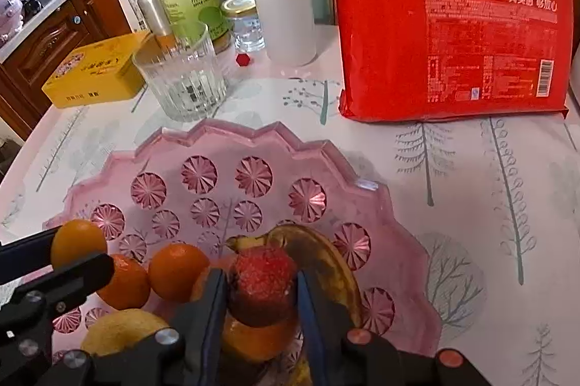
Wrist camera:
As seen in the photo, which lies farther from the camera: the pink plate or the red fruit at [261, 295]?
the pink plate

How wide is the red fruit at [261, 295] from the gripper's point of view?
2.3cm

